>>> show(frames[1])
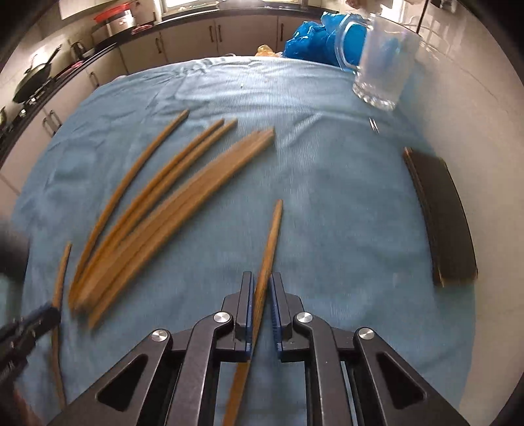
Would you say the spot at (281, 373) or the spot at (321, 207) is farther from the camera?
The spot at (321, 207)
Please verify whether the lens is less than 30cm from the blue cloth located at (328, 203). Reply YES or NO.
YES
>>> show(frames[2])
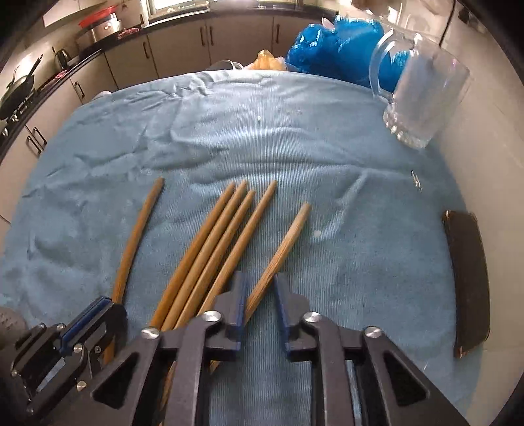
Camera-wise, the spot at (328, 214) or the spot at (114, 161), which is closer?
The spot at (328, 214)
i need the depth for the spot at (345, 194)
15.8cm
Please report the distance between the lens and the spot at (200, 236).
13.5cm
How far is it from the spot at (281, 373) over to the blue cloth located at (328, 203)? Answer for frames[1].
12.9cm
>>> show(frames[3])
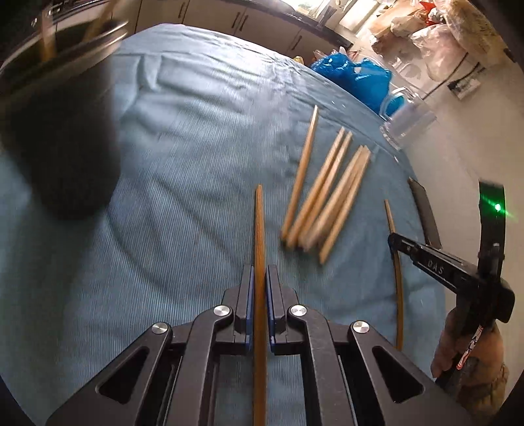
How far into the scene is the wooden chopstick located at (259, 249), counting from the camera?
13.6cm
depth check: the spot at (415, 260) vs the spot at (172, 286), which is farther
The spot at (415, 260)
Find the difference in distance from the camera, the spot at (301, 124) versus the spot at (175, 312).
13.3cm
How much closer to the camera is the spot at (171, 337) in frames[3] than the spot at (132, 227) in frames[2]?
7.9cm
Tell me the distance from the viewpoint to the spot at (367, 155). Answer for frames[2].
17.9cm
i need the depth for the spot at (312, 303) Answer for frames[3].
13.9cm
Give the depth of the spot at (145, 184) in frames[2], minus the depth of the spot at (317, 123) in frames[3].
-9.8cm
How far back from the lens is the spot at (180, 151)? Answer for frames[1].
17.6cm
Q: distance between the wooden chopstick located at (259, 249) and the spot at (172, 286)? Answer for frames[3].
6.2cm
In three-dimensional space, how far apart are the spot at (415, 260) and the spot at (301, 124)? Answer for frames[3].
20.2cm
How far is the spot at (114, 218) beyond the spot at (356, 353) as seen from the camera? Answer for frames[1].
8.5cm
